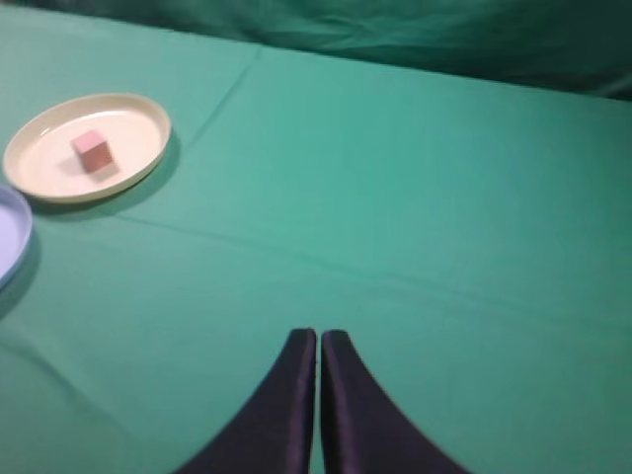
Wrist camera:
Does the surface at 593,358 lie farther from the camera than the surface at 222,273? nope
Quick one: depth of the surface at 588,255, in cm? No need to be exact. Roughly 48 cm from the viewpoint.
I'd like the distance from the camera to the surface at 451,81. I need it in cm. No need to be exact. 69 cm, roughly.
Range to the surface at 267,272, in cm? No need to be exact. Estimated at 48 cm.
